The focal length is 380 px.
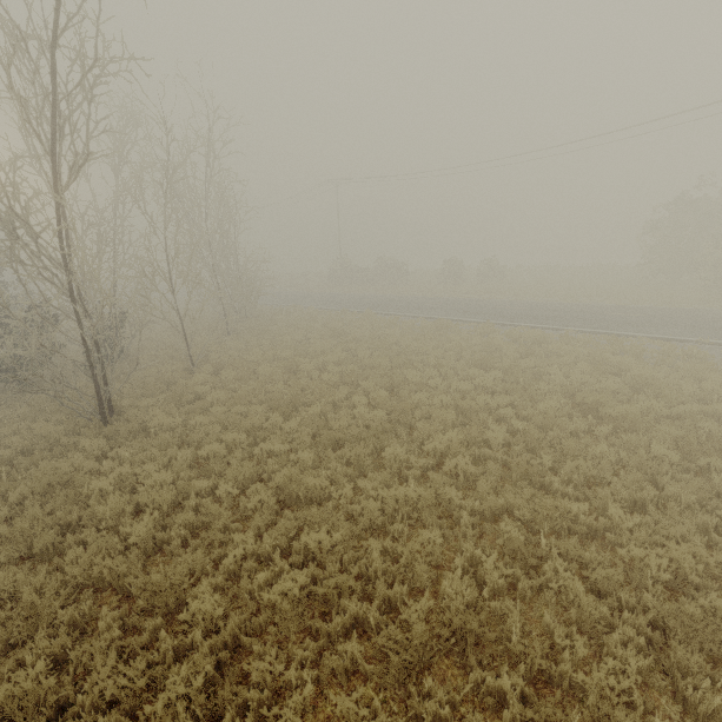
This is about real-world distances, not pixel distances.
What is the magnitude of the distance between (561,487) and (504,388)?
4863 mm

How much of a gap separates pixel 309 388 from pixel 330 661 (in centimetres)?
873

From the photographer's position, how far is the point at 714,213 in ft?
85.8

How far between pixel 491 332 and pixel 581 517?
503 inches

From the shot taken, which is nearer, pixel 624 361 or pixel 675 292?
pixel 624 361

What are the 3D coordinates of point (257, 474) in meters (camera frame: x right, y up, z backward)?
(-2.35, -2.56, -8.57)

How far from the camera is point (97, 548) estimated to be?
646cm

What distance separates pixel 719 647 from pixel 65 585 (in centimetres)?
882

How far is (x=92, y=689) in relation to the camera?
4.44 meters

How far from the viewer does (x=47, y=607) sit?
5.33 m

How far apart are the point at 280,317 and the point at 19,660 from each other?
22.5m

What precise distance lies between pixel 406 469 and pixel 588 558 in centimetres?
336

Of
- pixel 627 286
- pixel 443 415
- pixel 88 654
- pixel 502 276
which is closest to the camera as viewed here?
pixel 88 654

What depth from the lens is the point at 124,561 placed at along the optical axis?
5.88m

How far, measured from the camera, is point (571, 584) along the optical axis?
4947mm

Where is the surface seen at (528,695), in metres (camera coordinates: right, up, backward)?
(1.77, -3.54, -4.05)

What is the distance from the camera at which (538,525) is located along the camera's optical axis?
638cm

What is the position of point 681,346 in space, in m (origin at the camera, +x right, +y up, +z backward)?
(12.46, 0.56, -14.68)

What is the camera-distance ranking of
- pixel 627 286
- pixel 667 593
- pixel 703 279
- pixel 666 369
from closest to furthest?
1. pixel 667 593
2. pixel 666 369
3. pixel 703 279
4. pixel 627 286

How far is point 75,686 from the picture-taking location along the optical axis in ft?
15.2

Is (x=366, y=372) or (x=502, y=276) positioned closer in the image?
(x=366, y=372)

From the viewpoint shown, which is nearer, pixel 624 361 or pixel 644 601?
pixel 644 601
